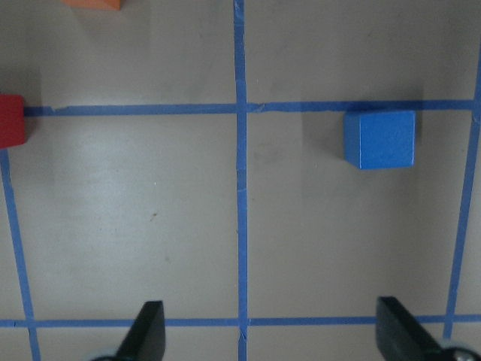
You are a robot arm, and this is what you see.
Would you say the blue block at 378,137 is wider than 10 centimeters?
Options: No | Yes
No
